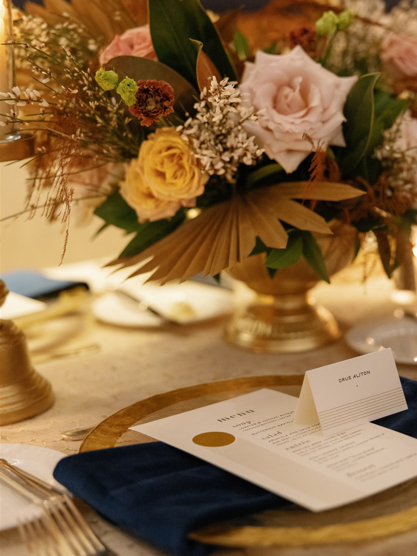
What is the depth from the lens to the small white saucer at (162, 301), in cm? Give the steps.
Edge pixels: (93, 303), (233, 303)
Physical span across the view ≈ 20.8 cm
Span in pixels = 233 - 93 = 140 px
Focal length ≈ 790 px
Depth = focal length * physical span / span in pixels = 790 * 20.8 / 140 = 117.4 cm
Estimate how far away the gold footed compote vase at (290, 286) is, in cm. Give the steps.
Edge pixels: (330, 221), (330, 342)
Physical span across the view ≈ 15.8 cm
Span in pixels = 342 - 221 = 121 px
Depth = focal length * physical span / span in pixels = 790 * 15.8 / 121 = 103.2 cm
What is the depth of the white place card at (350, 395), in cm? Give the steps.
Edge pixels: (294, 416), (401, 385)
Physical span across the view ≈ 10.0 cm
Span in pixels = sqrt((401 - 294)^2 + (416 - 385)^2) = 111 px
Depth = focal length * physical span / span in pixels = 790 * 10.0 / 111 = 71.2 cm
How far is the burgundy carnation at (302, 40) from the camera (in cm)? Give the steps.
Edge pixels: (309, 26), (309, 53)
Physical span across the view ≈ 3.3 cm
Span in pixels = 53 - 26 = 27 px
Depth = focal length * physical span / span in pixels = 790 * 3.3 / 27 = 96.6 cm
